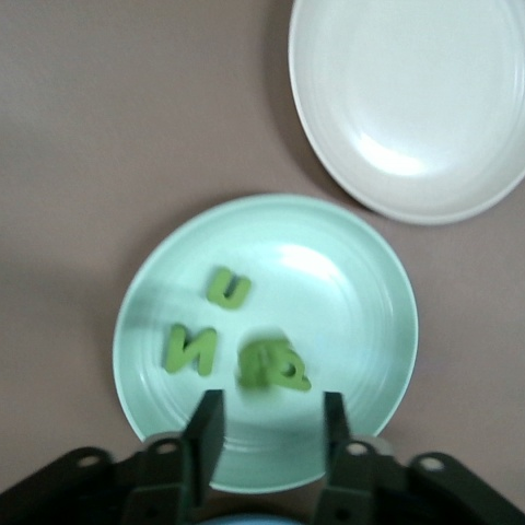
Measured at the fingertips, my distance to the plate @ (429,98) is 9in.
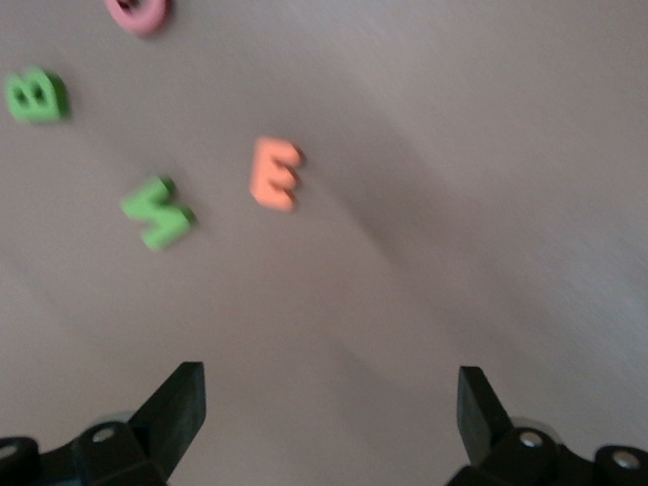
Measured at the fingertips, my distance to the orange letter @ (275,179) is 4in.
